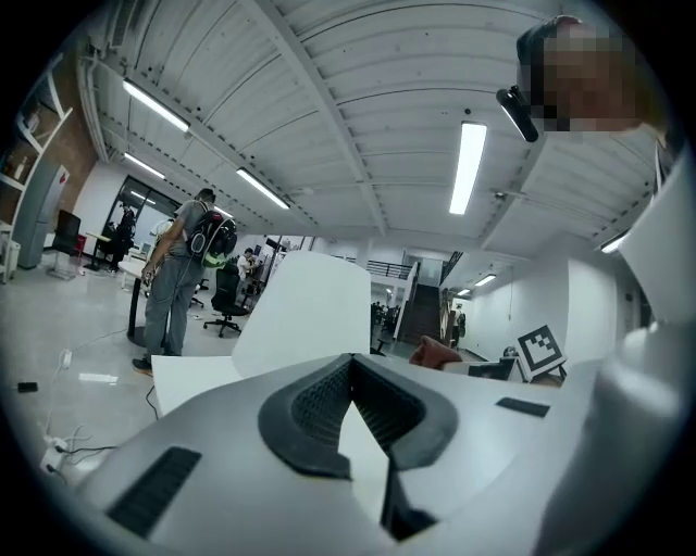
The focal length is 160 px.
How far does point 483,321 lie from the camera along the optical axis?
391.8 centimetres

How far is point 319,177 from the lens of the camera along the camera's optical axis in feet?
8.262

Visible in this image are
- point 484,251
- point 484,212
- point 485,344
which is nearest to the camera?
point 484,212

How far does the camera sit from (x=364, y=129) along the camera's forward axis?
4.876 feet

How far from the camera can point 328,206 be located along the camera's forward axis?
338.3cm

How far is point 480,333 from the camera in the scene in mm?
3960

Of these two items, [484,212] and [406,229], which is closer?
[484,212]

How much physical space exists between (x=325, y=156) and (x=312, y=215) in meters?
1.989

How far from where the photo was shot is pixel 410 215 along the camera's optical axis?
113.67 inches

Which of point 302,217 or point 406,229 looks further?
point 302,217

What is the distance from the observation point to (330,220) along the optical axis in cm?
399.3

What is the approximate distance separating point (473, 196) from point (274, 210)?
432.6 centimetres

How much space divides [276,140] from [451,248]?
11.745ft

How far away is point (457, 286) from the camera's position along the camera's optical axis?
451.5 centimetres

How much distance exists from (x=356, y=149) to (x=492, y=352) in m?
5.166

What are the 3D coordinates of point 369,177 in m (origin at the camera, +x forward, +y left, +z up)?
(2.244, -0.309, 1.482)

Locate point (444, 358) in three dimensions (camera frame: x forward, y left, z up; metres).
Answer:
(0.238, -0.162, -0.142)

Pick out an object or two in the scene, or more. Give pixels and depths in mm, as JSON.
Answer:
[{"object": "shade", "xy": [309, 308], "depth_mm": 189}]
